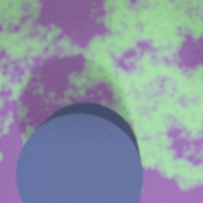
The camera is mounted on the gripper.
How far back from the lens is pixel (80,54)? 196 millimetres
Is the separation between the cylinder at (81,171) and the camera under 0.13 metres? No
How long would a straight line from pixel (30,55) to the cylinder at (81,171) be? 52 millimetres
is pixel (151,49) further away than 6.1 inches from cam Yes
